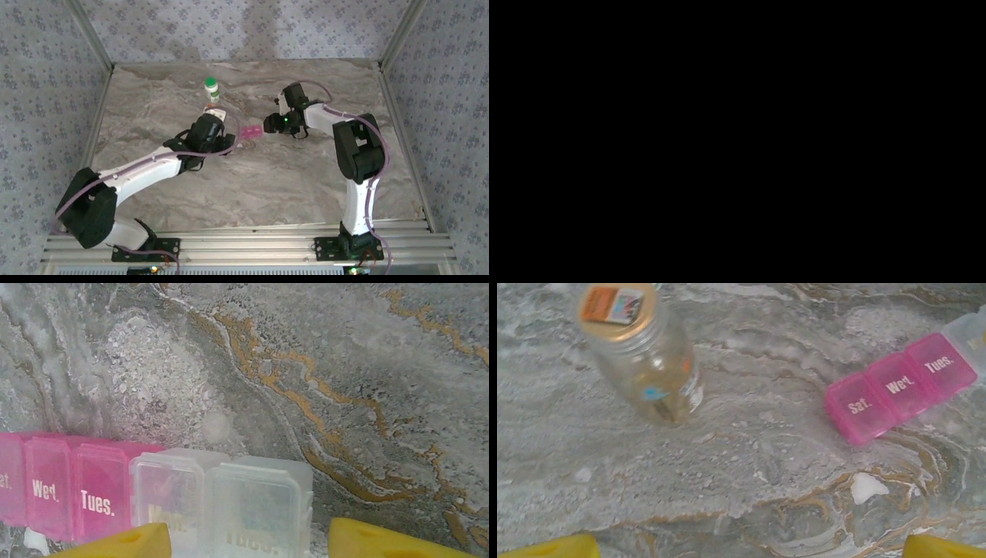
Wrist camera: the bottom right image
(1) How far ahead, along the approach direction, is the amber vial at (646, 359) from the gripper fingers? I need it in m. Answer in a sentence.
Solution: The remaining forward travel before the fingers are even with the amber vial at (646, 359) is 0.096 metres.
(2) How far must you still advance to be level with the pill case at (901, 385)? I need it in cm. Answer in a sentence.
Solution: The axial distance from the jaws to the pill case at (901, 385) is 13.1 centimetres.
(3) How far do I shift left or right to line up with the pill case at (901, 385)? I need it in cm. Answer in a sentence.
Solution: The left-right offset of the pill case at (901, 385) with respect to the end effector is 9.1 centimetres to the right.
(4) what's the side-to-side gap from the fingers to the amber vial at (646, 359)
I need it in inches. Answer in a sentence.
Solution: The lateral shift required before the jaws line up with the amber vial at (646, 359) is 2.0 inches to the left.
